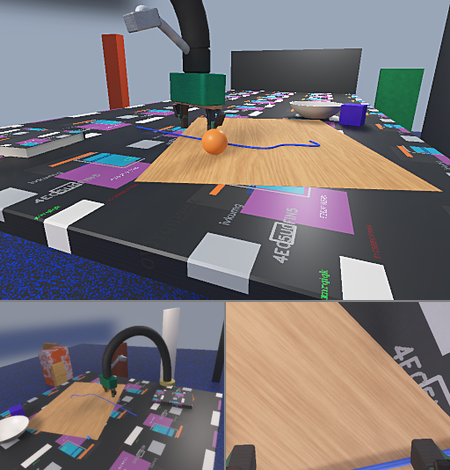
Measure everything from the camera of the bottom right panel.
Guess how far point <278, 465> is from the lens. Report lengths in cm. 21.4cm
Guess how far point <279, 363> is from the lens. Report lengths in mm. 193mm
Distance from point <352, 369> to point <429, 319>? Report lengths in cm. 4.4cm
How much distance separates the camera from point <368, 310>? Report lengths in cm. 18.8cm
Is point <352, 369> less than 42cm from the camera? Yep
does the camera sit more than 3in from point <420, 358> Yep
